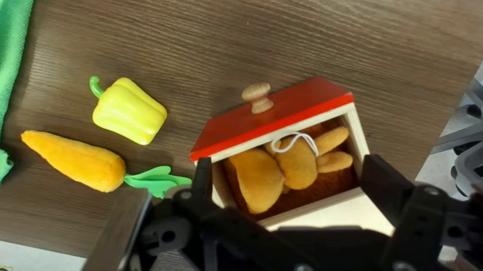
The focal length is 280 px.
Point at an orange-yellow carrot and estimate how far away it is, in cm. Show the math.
Pixel: (91, 165)
Opposite edges: (21, 137), (123, 178)
Size in pixels = sqrt((123 - 21)^2 + (178 - 137)^2) = 110 px
Real size: about 11.0 cm
Distance from the camera = focal length * real size / size in pixels = 280 * 11.0 / 110 = 28.0 cm
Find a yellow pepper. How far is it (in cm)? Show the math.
Pixel: (128, 114)
Opposite edges: (94, 93), (162, 124)
Size in pixels = sqrt((162 - 94)^2 + (124 - 93)^2) = 75 px
Real size: about 6.7 cm
Distance from the camera = focal length * real size / size in pixels = 280 * 6.7 / 75 = 25.0 cm
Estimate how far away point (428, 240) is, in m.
0.08
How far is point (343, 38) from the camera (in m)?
0.25
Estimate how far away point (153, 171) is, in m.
0.31
